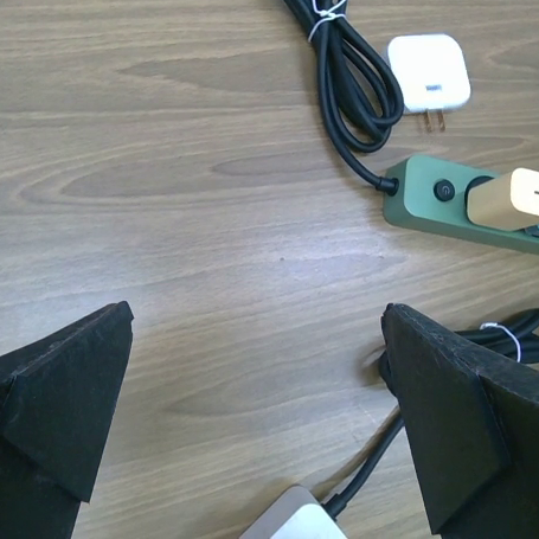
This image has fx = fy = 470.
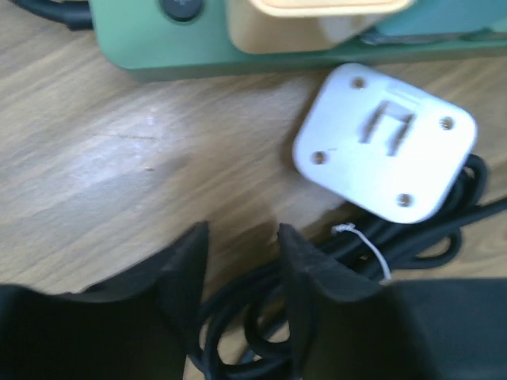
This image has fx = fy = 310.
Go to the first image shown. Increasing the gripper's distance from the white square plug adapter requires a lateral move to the left.
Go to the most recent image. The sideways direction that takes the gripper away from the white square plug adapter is left.
